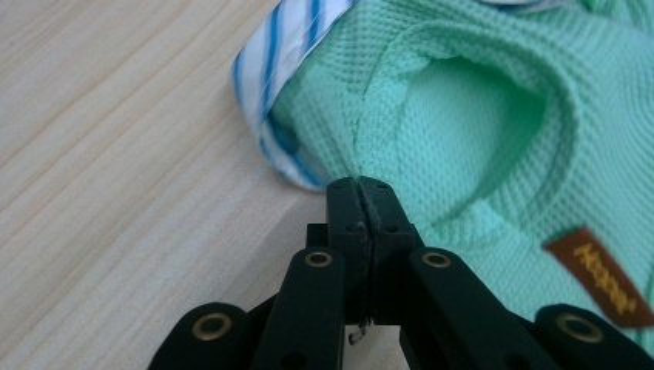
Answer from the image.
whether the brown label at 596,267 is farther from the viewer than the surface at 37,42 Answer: No.
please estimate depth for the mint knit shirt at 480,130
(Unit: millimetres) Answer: Somewhere near 102 mm.
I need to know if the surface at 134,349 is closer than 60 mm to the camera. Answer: No.
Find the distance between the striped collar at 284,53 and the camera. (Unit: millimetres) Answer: Approximately 108 mm.
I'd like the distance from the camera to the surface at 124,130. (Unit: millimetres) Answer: 126 mm from the camera.
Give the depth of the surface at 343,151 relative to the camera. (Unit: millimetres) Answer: About 97 mm from the camera.
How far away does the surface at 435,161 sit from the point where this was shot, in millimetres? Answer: About 99 mm.
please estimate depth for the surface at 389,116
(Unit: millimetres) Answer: About 100 mm from the camera.
